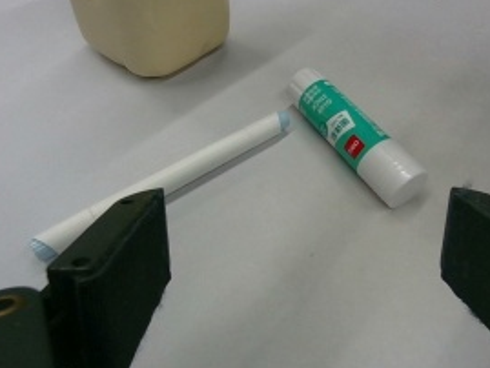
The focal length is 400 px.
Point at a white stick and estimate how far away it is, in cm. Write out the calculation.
Location: (179, 173)
Opposite edges: (34, 252), (286, 113)
Span in pixels = √((286 − 34)² + (252 − 113)²) = 288 px
Physical span ≈ 14.5 cm
Depth = focal length × physical span ÷ span in pixels = 400 × 14.5 ÷ 288 = 20.1 cm
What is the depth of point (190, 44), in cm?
25.3
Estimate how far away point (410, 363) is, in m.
0.16
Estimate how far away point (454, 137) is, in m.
0.25
